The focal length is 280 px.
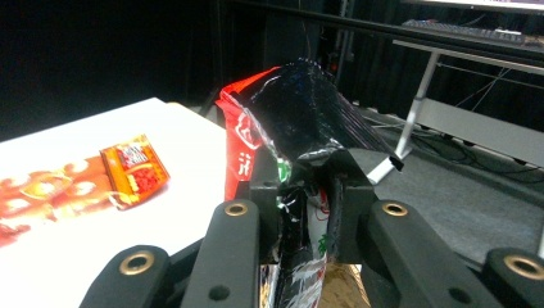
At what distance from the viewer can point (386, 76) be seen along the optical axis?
2.013 m

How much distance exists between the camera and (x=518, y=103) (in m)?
1.456

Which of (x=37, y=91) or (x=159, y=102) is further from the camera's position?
(x=37, y=91)

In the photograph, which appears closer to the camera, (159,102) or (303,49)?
(159,102)

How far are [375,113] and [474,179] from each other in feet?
2.682

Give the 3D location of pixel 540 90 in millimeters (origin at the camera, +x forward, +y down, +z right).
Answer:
(1383, -314, 1341)

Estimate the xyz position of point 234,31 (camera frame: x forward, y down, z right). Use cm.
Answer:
(154.3, -67.8, -20.7)

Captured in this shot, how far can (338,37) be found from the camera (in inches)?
78.26

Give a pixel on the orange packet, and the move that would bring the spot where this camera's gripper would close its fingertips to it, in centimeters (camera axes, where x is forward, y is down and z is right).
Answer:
(131, 168), offset (37.4, 2.0, -25.3)

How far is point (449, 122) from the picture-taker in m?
1.461

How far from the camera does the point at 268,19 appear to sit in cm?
138.6

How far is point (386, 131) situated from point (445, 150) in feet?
1.257

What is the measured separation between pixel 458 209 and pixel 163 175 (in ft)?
4.800

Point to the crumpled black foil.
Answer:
(302,116)

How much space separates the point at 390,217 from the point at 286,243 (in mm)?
31

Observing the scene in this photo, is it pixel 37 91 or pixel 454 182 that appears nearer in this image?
pixel 37 91

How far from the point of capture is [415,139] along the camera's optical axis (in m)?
1.905

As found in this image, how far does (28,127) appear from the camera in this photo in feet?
3.477

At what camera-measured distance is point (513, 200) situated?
57.39 inches
